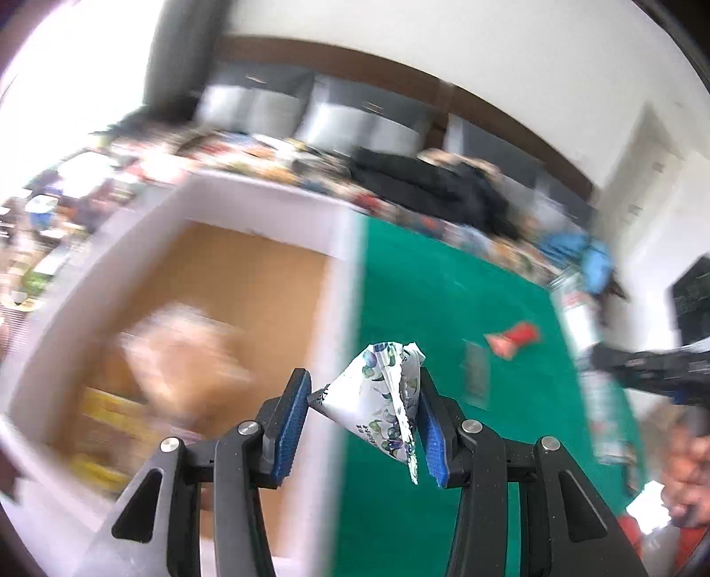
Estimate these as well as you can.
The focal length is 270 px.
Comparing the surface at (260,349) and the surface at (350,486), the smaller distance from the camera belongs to the surface at (350,486).
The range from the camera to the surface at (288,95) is 101.9 centimetres.
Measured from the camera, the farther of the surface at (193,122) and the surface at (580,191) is the surface at (580,191).
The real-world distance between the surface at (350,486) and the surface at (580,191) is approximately 206.9 centimetres.
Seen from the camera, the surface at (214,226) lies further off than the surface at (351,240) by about 7.8 centimetres.
